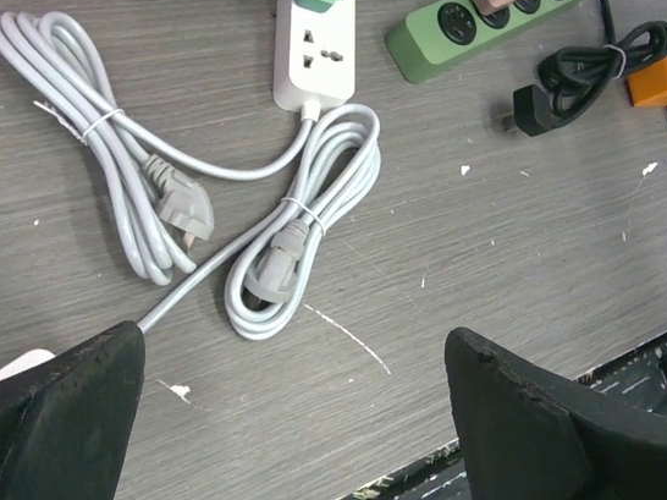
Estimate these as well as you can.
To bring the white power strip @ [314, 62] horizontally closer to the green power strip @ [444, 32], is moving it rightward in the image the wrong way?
no
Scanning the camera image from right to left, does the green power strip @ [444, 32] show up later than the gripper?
no
